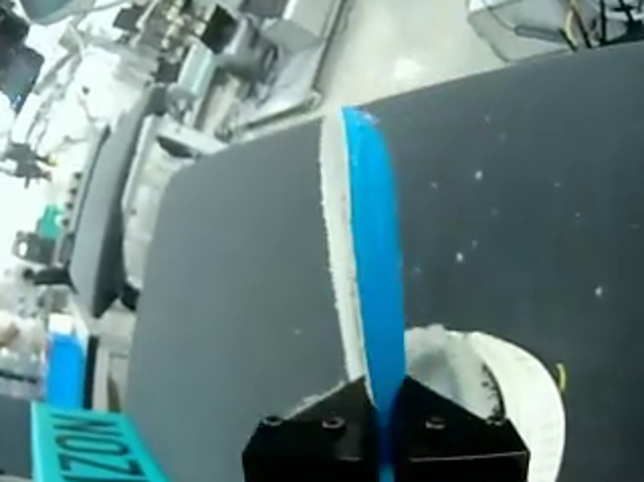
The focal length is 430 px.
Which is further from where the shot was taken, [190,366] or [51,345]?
[51,345]

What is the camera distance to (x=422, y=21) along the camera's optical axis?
1.394 m

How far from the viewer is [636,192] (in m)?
0.137

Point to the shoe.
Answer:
(503, 380)

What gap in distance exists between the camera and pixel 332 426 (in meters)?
0.087

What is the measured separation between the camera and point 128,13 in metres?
2.810

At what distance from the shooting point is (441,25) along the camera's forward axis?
1314mm

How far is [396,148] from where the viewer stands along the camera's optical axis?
25.6cm

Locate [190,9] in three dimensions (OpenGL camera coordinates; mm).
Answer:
(-1277, 2097, -3388)

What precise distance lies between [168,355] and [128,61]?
3747 mm

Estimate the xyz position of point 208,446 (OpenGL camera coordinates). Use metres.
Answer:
(-0.110, -0.188, -0.353)

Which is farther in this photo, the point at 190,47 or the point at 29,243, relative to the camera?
the point at 29,243

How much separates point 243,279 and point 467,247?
0.218m

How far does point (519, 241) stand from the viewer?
17.7cm

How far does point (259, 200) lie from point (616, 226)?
29.4 centimetres

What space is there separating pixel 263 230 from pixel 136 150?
0.979 metres

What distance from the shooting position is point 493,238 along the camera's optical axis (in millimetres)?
188

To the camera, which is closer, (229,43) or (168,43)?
(229,43)
